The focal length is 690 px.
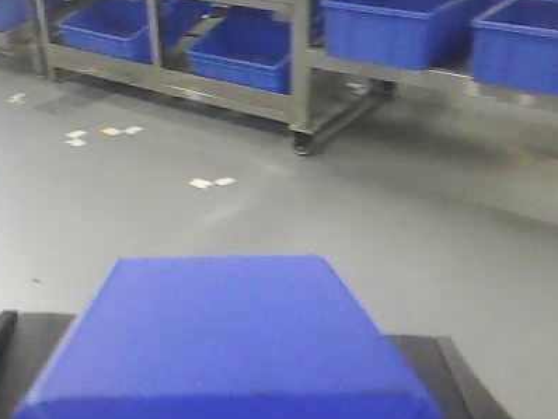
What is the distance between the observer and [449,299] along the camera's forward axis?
5.941 feet

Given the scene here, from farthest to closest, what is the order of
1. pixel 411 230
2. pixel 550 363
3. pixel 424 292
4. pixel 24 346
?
pixel 411 230, pixel 424 292, pixel 550 363, pixel 24 346

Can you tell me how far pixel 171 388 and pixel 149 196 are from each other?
85.18 inches

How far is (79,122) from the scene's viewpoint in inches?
105.37

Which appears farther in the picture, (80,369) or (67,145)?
(67,145)

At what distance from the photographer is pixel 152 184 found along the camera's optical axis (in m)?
2.27

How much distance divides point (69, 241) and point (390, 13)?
3.750ft

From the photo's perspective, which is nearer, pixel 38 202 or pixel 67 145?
pixel 38 202

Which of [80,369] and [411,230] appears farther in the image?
[411,230]

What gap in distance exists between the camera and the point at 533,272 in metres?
1.92

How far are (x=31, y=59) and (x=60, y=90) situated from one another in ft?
1.42

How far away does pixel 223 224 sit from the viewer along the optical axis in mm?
2071

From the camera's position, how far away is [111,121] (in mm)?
2696

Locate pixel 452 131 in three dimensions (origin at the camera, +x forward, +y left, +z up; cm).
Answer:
(268.3, -64.4, 29.4)

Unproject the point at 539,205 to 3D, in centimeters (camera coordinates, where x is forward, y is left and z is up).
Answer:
(222.6, -79.3, 1.2)

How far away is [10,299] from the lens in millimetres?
1727

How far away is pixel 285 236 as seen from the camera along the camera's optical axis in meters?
2.03

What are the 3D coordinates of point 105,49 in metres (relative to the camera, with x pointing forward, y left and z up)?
(2.808, 0.711, 0.660)

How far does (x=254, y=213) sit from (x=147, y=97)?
41.13 inches

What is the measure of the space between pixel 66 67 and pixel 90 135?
0.54 m

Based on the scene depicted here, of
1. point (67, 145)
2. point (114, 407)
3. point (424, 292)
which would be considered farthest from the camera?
point (67, 145)

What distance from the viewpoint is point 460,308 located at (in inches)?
69.99

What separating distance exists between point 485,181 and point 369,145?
1.428ft
